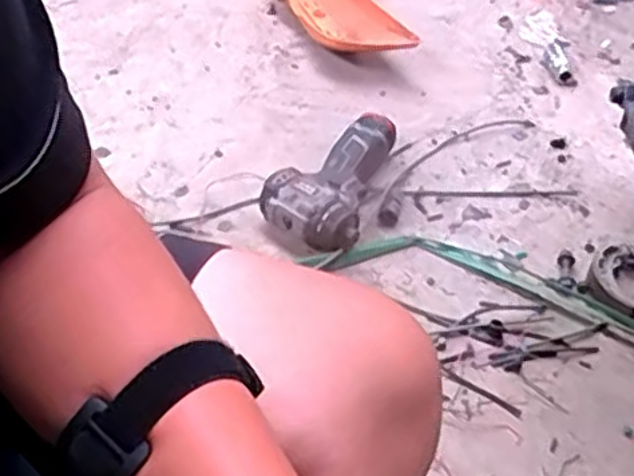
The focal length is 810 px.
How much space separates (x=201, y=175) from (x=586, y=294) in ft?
1.508

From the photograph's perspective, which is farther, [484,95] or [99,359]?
[484,95]

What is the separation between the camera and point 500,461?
0.699 m

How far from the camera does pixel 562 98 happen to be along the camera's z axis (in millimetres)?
1140

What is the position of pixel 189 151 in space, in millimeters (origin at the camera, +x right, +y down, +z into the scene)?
(-160, -108, 1015)

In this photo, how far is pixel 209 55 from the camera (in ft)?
3.895

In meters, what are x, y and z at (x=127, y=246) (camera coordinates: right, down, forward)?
(-0.089, 0.004, 0.382)

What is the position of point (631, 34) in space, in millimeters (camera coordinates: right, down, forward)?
(496, -322, 1284)

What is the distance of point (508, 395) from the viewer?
753 millimetres

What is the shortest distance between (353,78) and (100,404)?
88.3 centimetres

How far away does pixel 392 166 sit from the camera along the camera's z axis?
3.339ft

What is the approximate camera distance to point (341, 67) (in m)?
1.181

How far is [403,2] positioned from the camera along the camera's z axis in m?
1.364

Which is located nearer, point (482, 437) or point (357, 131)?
point (482, 437)

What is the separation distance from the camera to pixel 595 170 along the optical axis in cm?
101.4

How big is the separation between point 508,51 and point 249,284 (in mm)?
880

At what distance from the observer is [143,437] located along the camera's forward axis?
337 mm

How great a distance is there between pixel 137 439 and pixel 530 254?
0.632m

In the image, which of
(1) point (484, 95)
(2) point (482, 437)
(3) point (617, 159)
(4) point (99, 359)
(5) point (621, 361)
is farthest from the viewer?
(1) point (484, 95)

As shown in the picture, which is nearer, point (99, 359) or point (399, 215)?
point (99, 359)

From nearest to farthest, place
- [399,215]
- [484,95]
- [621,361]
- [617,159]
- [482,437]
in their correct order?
1. [482,437]
2. [621,361]
3. [399,215]
4. [617,159]
5. [484,95]

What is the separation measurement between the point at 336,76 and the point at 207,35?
0.722ft

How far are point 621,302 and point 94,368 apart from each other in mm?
618
